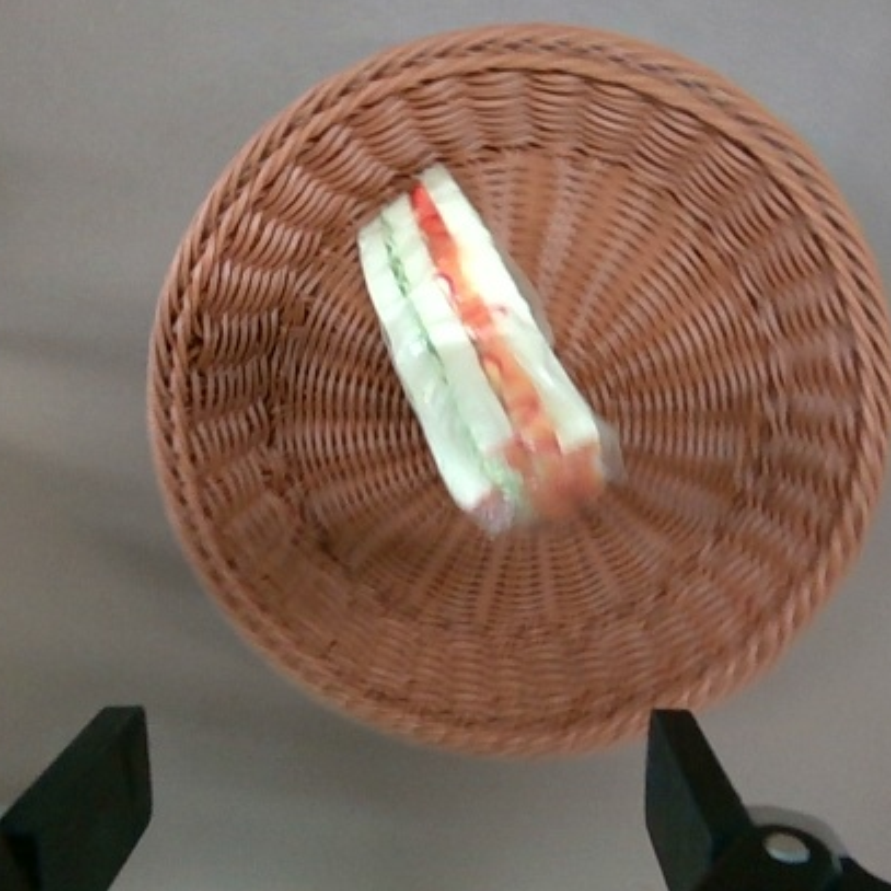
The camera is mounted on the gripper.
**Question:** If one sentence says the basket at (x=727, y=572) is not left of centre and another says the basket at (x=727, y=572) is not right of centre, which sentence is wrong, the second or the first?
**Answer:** the second

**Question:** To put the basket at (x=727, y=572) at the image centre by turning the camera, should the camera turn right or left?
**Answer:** right

